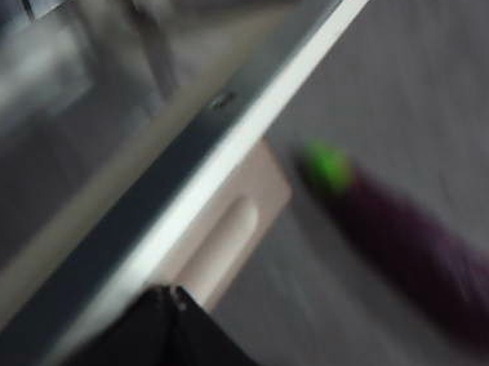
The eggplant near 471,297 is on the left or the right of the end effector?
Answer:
To bring the tool in line with the eggplant near 471,297, nudge it right.
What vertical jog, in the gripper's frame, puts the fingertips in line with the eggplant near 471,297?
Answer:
The up/down move of the end effector in its own frame that lines it up with the eggplant near 471,297 is 3.6 in down.
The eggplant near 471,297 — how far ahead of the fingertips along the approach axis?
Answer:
The remaining forward travel before the fingers are even with the eggplant near 471,297 is 6.6 in.
